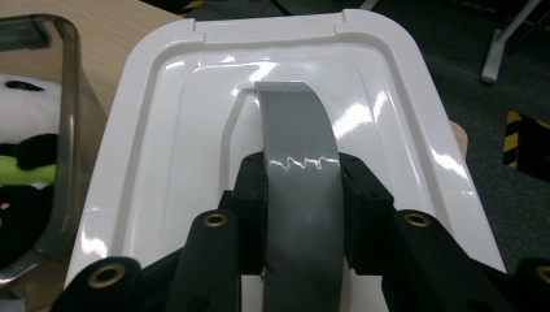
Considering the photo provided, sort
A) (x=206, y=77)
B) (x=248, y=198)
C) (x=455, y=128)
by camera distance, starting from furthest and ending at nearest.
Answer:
1. (x=455, y=128)
2. (x=206, y=77)
3. (x=248, y=198)

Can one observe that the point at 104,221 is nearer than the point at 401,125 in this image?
Yes

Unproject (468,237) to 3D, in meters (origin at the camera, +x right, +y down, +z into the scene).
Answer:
(0.068, 0.028, 0.098)

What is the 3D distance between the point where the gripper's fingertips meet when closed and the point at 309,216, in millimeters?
36

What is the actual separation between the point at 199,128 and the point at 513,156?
4.854ft

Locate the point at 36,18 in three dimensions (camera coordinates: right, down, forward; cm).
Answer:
(-21.0, -12.1, 24.8)

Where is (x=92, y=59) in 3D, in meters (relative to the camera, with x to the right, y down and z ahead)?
(-0.266, -0.141, 0.410)

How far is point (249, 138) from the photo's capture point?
0.143m

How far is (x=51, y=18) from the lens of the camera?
0.818ft

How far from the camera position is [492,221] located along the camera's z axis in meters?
1.021

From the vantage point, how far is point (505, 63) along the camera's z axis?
1.542 meters

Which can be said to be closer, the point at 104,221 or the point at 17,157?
the point at 104,221

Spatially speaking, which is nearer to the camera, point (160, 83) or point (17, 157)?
point (160, 83)

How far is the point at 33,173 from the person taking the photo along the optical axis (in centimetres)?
19.0

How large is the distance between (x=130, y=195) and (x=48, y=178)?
0.360 ft

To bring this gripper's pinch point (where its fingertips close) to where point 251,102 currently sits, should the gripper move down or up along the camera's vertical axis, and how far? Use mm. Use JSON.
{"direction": "up", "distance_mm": 37}

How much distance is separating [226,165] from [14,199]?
0.126 metres

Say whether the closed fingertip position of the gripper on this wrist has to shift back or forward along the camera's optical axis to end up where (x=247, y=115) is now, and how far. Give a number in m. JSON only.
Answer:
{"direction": "forward", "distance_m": 0.041}

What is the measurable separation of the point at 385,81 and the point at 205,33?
11.3 cm

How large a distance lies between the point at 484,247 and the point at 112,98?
0.412 meters

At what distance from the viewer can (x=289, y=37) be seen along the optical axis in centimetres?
17.2

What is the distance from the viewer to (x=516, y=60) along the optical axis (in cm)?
156.8

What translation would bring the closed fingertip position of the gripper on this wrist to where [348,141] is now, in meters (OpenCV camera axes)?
(0.028, -0.014, 0.028)

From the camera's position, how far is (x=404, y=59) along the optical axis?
0.533 feet

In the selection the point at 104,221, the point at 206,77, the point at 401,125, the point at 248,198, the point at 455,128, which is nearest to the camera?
the point at 248,198

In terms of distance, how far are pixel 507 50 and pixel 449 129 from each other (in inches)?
79.99

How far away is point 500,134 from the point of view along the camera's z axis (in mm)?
1250
